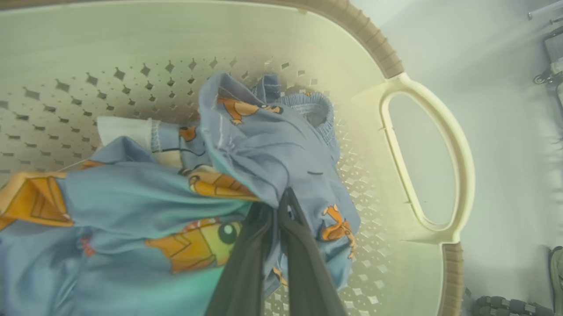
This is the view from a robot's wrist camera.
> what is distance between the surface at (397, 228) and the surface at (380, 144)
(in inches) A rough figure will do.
They're about 3 in apart.
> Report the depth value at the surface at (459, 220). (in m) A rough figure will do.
Somewhere near 0.14 m.
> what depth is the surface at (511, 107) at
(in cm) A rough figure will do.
48 cm or so.
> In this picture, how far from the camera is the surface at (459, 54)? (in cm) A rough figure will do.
42 cm from the camera.
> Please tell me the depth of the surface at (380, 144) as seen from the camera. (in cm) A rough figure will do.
Maybe 16 cm.
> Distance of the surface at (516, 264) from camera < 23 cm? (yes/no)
no
